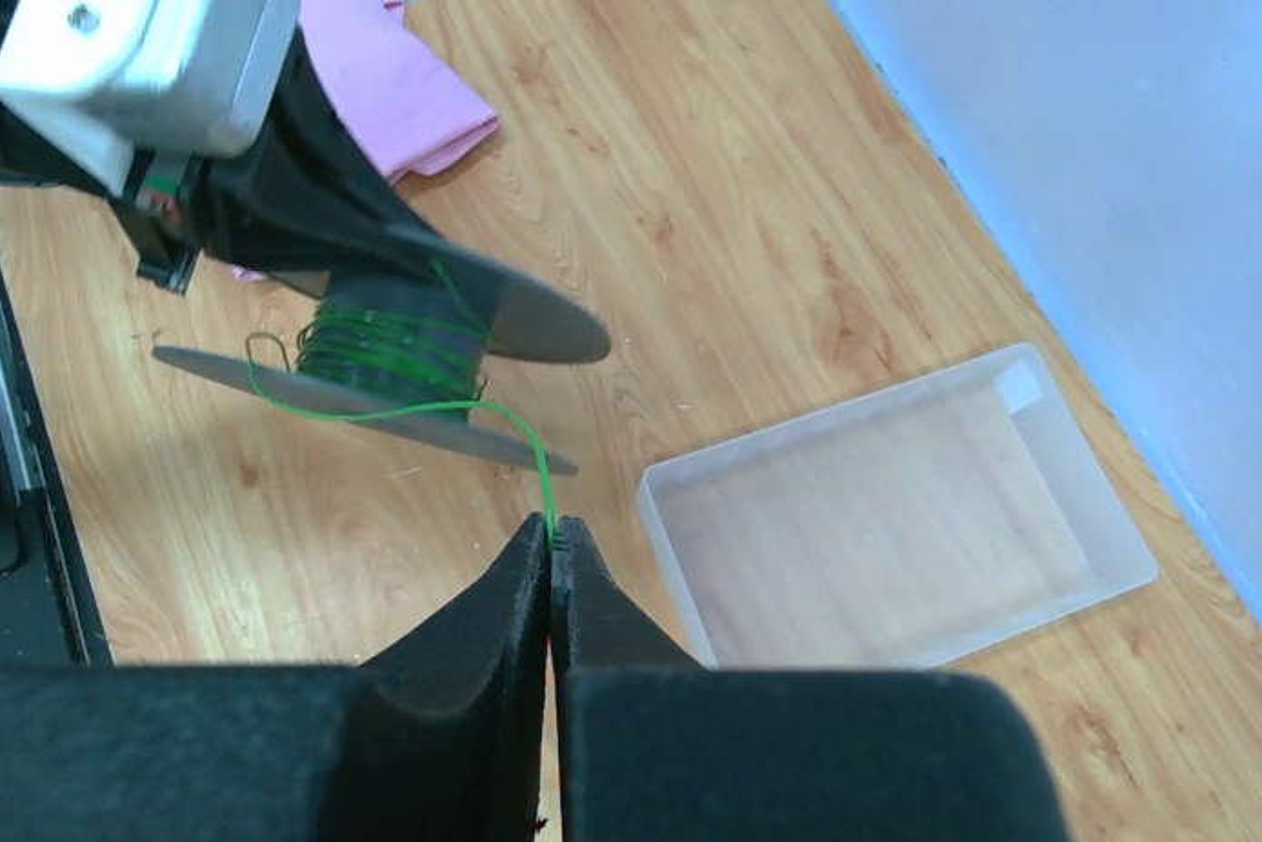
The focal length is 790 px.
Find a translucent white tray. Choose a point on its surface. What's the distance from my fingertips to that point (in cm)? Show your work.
Where the fingertips would meet: pixel (558, 535), depth ≈ 14.9 cm
Translucent white tray: pixel (904, 526), depth ≈ 54.5 cm
Ahead = object depth - fingertip depth = 54.5 - 14.9 = 39.6 cm
Right of the fingertips ≈ 22.6 cm
Down from the fingertips ≈ 4.7 cm
Straight-line distance = √(ahead² + right² + down²) = √(39.6² + 22.6² + 4.7²) = 45.8 cm
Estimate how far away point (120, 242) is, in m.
0.581
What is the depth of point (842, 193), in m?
0.630
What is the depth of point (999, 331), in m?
0.599
